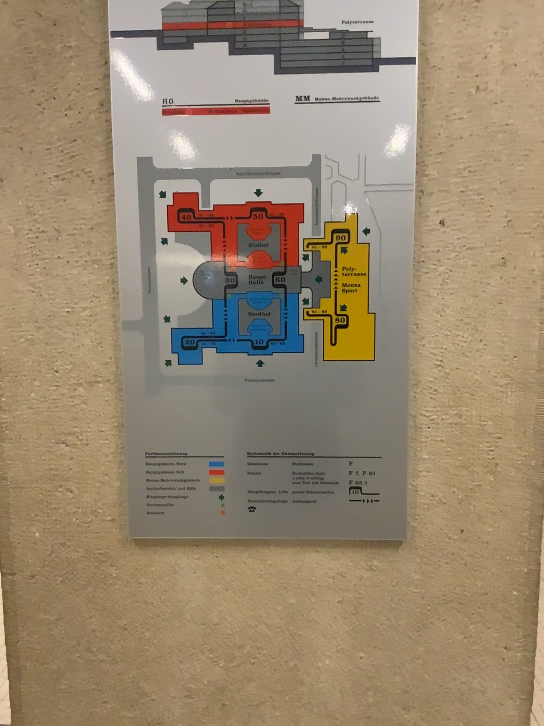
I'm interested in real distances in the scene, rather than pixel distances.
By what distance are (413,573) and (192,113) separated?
75 centimetres

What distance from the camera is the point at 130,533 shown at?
925mm

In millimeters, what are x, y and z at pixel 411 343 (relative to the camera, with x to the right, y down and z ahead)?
(203, -17, 876)

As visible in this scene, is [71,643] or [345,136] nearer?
[345,136]

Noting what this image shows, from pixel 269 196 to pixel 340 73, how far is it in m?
0.19

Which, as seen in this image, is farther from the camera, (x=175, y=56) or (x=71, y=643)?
(x=71, y=643)

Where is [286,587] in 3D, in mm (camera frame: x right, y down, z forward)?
(24, 359, 935)

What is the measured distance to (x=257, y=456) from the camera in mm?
899

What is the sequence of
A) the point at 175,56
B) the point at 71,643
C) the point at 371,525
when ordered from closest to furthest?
the point at 175,56, the point at 371,525, the point at 71,643

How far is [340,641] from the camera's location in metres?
0.94

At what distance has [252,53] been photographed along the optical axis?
833 millimetres

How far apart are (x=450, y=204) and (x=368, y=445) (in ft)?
1.20

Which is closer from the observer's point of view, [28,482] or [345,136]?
[345,136]

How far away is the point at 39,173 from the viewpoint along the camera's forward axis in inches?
34.4

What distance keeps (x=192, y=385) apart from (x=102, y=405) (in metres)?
0.15

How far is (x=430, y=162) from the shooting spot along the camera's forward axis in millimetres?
851

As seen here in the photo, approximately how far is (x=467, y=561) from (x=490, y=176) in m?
0.57

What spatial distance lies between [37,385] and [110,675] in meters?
0.48

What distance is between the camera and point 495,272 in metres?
0.87

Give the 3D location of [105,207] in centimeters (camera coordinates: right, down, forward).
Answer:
(-24, -21, 88)

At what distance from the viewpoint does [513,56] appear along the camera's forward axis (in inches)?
32.8

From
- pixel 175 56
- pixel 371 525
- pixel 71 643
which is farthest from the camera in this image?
pixel 71 643

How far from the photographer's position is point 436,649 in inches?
36.9
